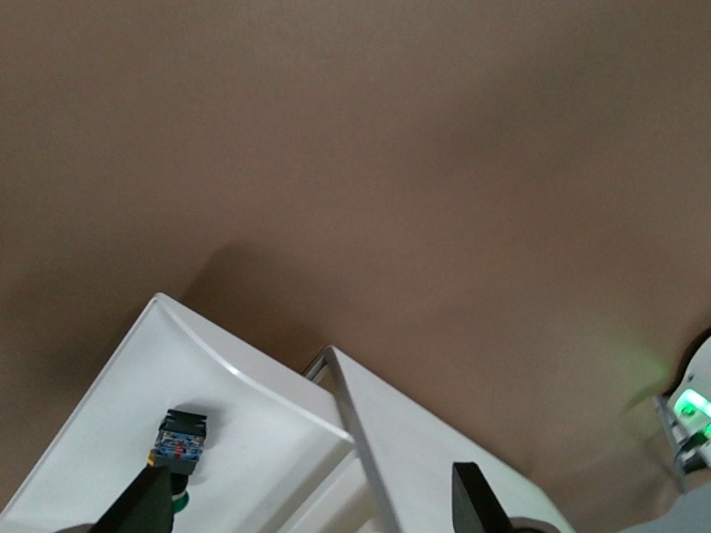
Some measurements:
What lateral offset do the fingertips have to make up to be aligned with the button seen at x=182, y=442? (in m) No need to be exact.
0.11 meters left
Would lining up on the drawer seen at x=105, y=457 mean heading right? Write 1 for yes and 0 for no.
0
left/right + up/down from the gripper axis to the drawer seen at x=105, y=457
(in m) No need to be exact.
0.18 meters left / 0.10 meters down
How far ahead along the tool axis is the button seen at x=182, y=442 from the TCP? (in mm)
204 millimeters
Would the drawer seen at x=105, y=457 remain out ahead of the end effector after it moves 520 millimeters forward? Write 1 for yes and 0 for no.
0
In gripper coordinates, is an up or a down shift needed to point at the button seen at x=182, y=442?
down
